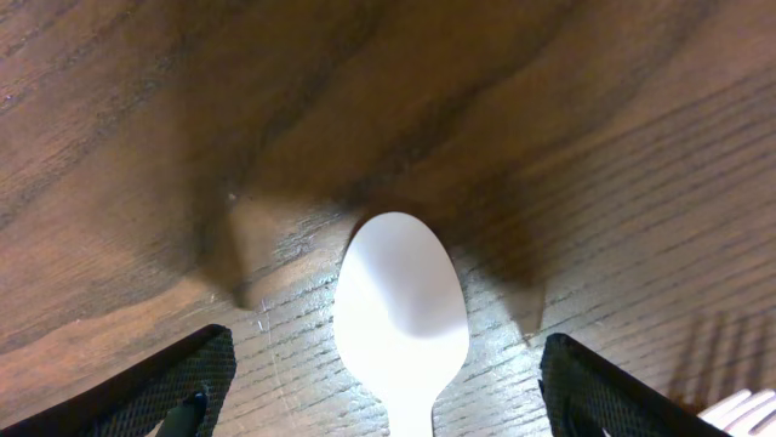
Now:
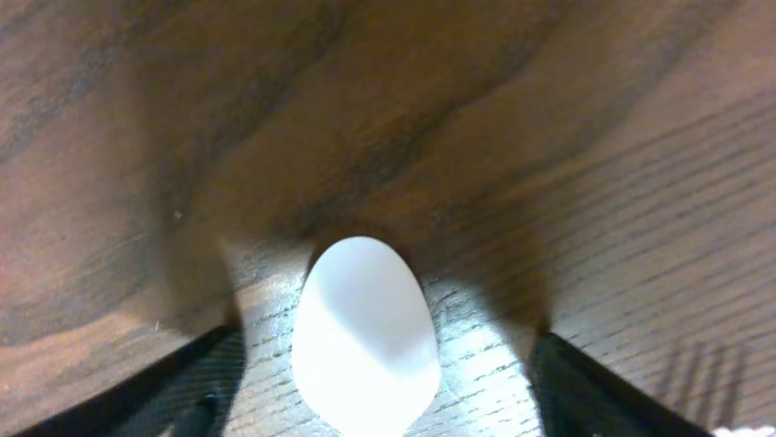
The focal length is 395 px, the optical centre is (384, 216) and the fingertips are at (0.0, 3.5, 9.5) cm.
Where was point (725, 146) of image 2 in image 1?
[736, 118]
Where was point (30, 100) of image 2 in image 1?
[111, 99]
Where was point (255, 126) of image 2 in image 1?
[299, 115]
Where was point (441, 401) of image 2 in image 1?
[471, 370]
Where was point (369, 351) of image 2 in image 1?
[401, 322]
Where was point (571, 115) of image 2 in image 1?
[586, 95]
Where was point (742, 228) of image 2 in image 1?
[758, 197]
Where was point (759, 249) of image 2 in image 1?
[774, 217]
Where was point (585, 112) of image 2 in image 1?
[598, 91]
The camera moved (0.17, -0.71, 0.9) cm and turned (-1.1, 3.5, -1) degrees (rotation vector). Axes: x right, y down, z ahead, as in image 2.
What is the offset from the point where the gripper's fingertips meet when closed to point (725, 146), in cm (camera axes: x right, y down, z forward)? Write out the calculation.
Same point in image 1: (736, 118)
Lens distortion: small
With the camera's turn undone = (736, 118) rotated by (1.1, -3.5, 1) degrees = (698, 121)
Disparity in x = 698 - 725 = -27 px
Pixels from centre = 698 - 384 = 314 px
Depth = (focal length * move right - pixels from centre * move ahead) / disparity = (395 * 0.17 - 314 * 0.9) / (-27) = (67.15 - 282.6) / (-27) = -215.45 / (-27) = 8.0 cm
Right of the camera = (x - centre x) * depth / focal length = (725 - 384) * 8.0 / 395 = 6.9 cm
Down from the camera = (y - centre y) * depth / focal length = (146 - 216) * 8.0 / 395 = -1.4 cm
Offset = (right, down, depth) - fingertips = (6.9, -1.4, 8.0) - (0.0, 3.5, 9.5) = (6.9, -4.9, -1.5) cm
Is that point where the fingertips would close? no
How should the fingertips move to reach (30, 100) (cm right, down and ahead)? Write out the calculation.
Same point in image 1: (111, 99)
Lens distortion: small
With the camera's turn undone = (111, 99) rotated by (1.1, -3.5, 1) degrees = (74, 80)
Disparity in x = 74 - 30 = 44 px
Pixels from centre = 74 - 384 = -310 px
Depth = (focal length * move right - pixels from centre * move ahead) / disparity = (395 * 0.17 - (-310) * 0.9) / 44 = (67.15 - (-279)) / 44 = 346.15 / 44 = 7.9 cm
Right of the camera = (x - centre x) * depth / focal length = (30 - 384) * 7.9 / 395 = -7.1 cm
Down from the camera = (y - centre y) * depth / focal length = (100 - 216) * 7.9 / 395 = -2.3 cm
Offset = (right, down, depth) - fingertips = (-7.1, -2.3, 7.9) - (0.0, 3.5, 9.5) = (-7.1, -5.8, -1.6) cm
Is that point where the fingertips would close? no
